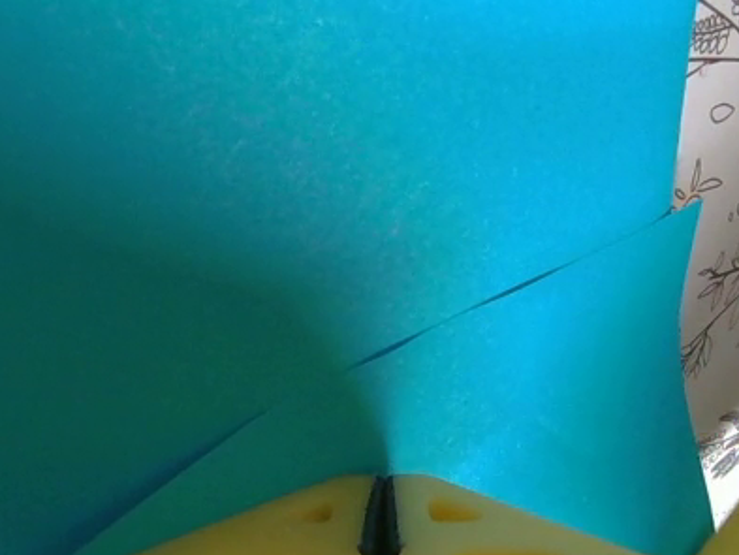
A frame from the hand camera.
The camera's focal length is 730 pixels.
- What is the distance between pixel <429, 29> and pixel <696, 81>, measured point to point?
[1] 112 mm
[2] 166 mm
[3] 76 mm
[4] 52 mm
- [4]
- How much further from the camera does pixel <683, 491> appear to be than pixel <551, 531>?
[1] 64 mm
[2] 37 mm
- [1]
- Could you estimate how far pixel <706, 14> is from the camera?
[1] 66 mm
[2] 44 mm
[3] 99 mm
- [3]
